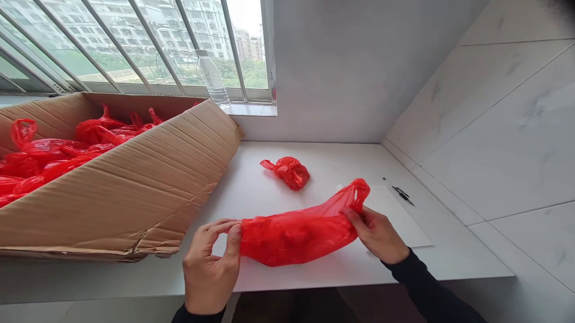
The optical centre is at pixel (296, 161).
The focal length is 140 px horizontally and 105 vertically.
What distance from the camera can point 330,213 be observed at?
282 millimetres

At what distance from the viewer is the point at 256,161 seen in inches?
22.00

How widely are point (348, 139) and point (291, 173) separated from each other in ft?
1.37

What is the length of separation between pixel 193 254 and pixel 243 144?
1.683ft

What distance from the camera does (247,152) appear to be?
0.59 m

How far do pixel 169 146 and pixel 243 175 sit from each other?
10.33 inches

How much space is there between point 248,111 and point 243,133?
0.681ft

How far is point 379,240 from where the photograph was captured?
0.719 feet

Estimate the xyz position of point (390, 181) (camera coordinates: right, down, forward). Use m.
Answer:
(0.336, 0.094, 0.506)

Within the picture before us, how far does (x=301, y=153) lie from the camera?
0.60 metres

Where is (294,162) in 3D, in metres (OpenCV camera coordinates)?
(-0.008, 0.005, 0.481)

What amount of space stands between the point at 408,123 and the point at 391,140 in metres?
0.13

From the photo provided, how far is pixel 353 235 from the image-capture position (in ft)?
0.84

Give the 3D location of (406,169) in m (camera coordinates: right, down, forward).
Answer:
(0.442, 0.044, 0.569)

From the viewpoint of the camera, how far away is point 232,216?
0.47 meters

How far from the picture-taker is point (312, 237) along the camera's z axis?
303 mm

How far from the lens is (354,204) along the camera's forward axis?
0.27 meters

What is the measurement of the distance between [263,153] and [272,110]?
25.3cm
